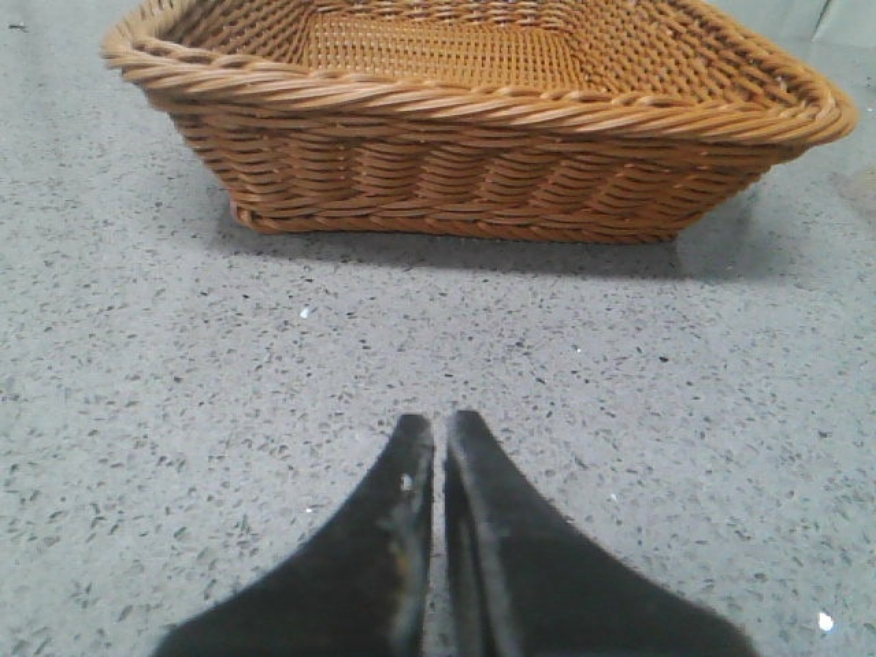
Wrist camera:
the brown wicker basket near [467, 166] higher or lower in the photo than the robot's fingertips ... higher
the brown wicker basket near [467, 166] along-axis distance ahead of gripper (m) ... 0.127
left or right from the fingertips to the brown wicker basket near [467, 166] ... right
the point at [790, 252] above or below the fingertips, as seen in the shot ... above
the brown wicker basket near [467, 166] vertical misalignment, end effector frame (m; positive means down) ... -0.035
